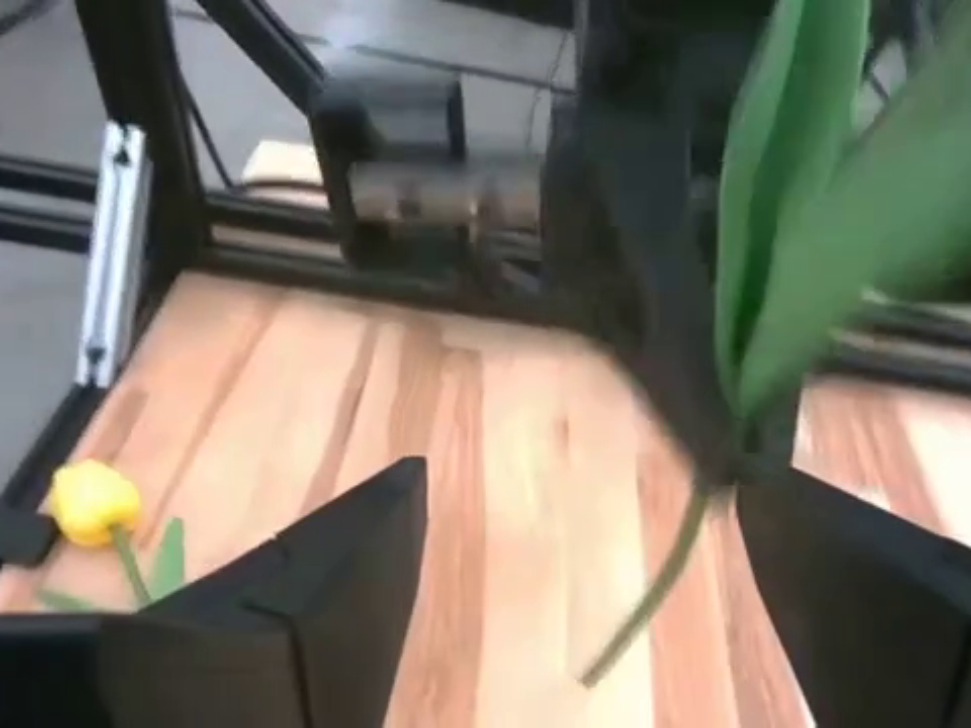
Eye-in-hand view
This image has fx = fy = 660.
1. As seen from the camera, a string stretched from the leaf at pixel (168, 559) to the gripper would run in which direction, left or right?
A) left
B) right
B
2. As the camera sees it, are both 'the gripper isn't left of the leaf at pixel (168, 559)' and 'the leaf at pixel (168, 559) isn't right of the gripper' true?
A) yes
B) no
A
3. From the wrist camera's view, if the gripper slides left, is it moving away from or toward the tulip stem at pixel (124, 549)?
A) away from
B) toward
B
